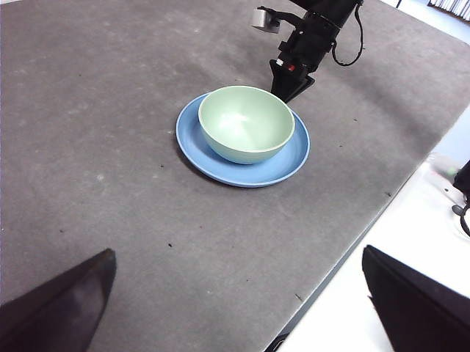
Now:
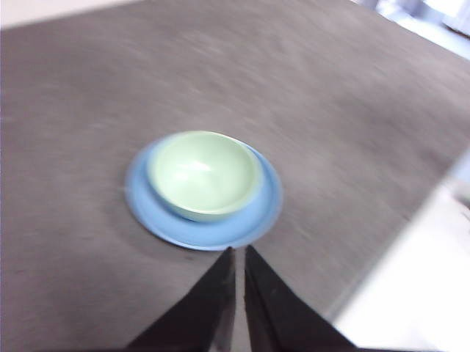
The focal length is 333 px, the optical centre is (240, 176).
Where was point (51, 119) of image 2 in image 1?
[23, 106]
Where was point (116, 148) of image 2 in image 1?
[93, 135]
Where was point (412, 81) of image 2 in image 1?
[394, 57]
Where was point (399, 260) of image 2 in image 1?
[383, 237]
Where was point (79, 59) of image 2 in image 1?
[50, 42]
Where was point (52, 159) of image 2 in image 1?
[25, 148]
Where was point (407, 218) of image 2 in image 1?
[391, 196]
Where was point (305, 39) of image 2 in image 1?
hidden
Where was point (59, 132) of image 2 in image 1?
[31, 120]
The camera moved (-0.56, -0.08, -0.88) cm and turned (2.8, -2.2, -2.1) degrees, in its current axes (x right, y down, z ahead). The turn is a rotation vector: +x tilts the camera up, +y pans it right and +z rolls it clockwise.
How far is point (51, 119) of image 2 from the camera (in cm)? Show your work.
In image 1: (23, 106)
Lens distortion: small
Without the rotation = (23, 106) rotated by (-2.8, 2.2, 2.1) degrees = (45, 117)
Parallax in x = 45 - 51 = -6 px, too small to triangulate
Depth by eye ≈ 52.4 cm
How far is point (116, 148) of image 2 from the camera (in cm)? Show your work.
In image 1: (93, 135)
Lens distortion: small
Without the rotation = (93, 135) rotated by (-2.8, 2.2, 2.1) degrees = (110, 147)
Parallax in x = 110 - 116 = -6 px, too small to triangulate
Depth by eye ≈ 50.3 cm
